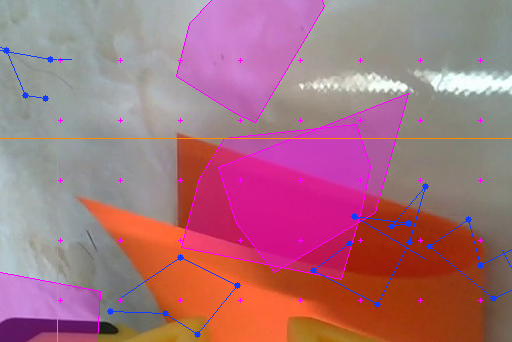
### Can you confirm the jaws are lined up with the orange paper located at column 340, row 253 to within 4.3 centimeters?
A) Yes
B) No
A

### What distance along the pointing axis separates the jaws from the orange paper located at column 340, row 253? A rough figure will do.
2 centimeters.

